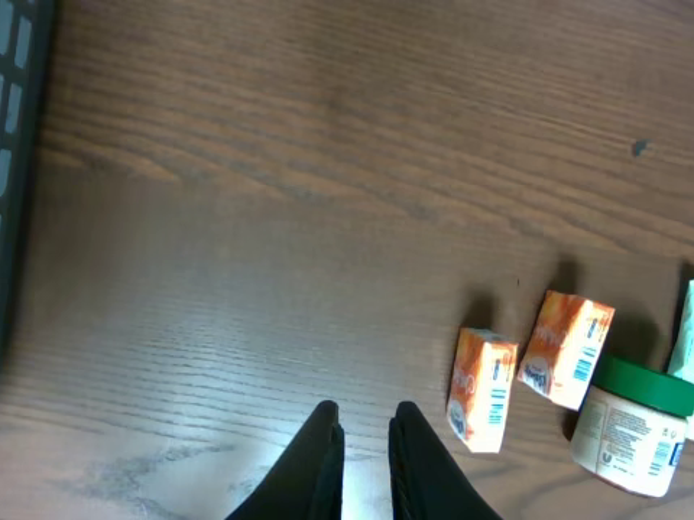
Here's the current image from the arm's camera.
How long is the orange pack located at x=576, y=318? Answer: about 7.1 cm
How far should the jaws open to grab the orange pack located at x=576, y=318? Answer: about 4.8 cm
